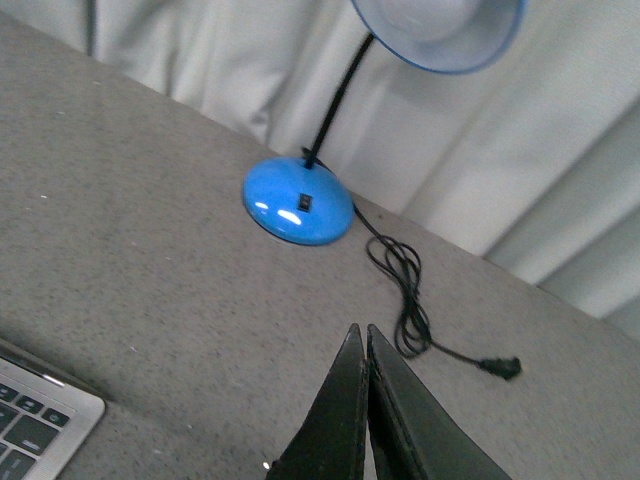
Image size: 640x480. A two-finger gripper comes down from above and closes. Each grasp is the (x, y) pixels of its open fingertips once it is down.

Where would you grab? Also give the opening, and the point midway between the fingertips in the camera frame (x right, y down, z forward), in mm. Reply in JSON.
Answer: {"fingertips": [[488, 354], [499, 385]], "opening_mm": 36, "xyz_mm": [190, 136, 434]}

